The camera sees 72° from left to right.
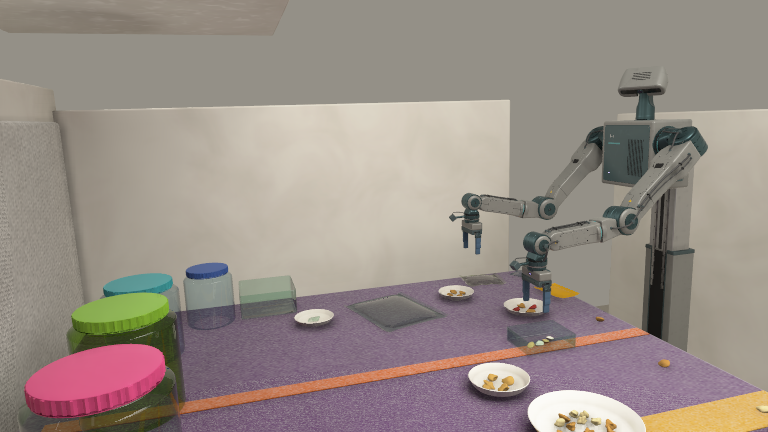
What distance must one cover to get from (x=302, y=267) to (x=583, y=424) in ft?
5.95

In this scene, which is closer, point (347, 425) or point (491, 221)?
point (347, 425)

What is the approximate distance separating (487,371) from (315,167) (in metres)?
1.55

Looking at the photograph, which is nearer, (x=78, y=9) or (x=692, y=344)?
(x=78, y=9)

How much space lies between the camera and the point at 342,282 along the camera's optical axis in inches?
114.10

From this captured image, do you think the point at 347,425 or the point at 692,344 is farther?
the point at 692,344

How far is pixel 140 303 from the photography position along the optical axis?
54.62 inches

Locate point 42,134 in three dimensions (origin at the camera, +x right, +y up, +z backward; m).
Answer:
(-1.415, 0.338, -2.177)

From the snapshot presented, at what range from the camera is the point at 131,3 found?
189.0cm

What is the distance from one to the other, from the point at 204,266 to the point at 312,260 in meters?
0.85

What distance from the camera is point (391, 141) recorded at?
284.5cm

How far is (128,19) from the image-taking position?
2.16 metres

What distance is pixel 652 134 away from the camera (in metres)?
2.02

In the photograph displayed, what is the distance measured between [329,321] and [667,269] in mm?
1461

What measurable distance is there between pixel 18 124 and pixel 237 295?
1.25m

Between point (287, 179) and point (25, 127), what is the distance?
3.729ft

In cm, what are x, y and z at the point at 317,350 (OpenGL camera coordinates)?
(-22.4, -45.3, -176.9)

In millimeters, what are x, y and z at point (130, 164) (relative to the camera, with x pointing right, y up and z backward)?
(-1209, 246, -2507)

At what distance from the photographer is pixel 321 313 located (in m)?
2.07

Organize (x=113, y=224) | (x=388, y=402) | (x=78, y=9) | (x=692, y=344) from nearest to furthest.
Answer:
(x=388, y=402) < (x=78, y=9) < (x=113, y=224) < (x=692, y=344)

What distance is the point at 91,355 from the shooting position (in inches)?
40.52

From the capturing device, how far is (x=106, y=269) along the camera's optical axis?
255.3cm

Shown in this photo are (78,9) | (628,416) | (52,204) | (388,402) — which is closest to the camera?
(628,416)
